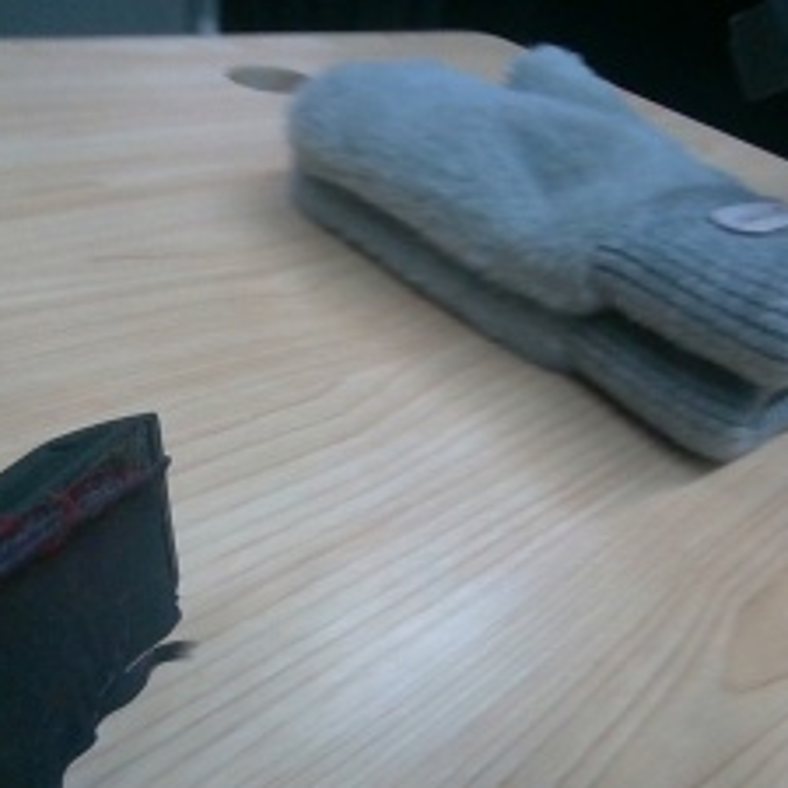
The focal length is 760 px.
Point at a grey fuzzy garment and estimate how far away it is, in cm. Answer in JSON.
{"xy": [513, 190], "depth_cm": 23.3}
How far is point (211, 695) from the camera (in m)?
0.138
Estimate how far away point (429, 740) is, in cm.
13.8
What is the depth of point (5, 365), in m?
0.200
